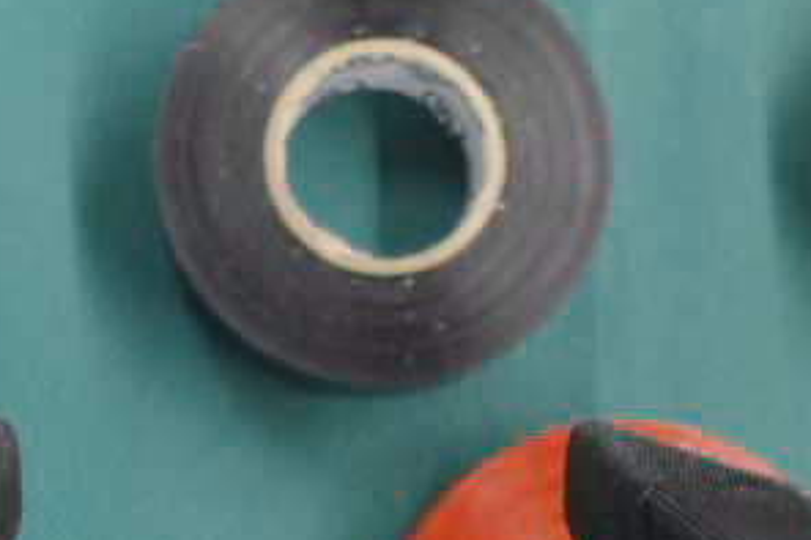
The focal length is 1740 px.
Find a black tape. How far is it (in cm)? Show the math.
Position in the image: (352, 327)
Opposite edges: (154, 161), (606, 161)
Size in the image = 606 − 154 = 452 px
Actual size ≈ 6.8 cm
Depth = focal length × actual size ÷ size in the image = 1740 × 6.8 ÷ 452 = 26.2 cm
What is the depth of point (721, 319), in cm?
28.3
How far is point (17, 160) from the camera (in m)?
0.28
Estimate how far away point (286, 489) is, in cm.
27.5
